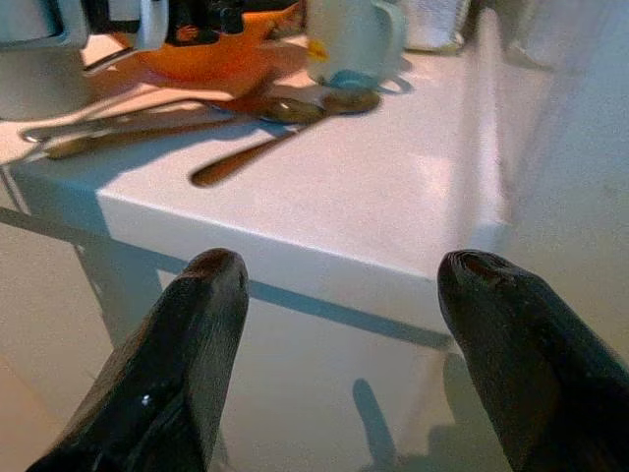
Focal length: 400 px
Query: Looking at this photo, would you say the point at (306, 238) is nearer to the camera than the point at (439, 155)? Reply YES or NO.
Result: YES
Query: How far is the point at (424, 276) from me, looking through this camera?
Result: About 17.5 centimetres
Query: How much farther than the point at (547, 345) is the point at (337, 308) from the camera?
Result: About 16.0 centimetres
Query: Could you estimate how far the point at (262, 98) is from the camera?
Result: About 31.5 centimetres
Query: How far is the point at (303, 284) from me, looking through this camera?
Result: About 20.2 centimetres
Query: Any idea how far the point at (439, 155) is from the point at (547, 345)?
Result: About 20.8 centimetres
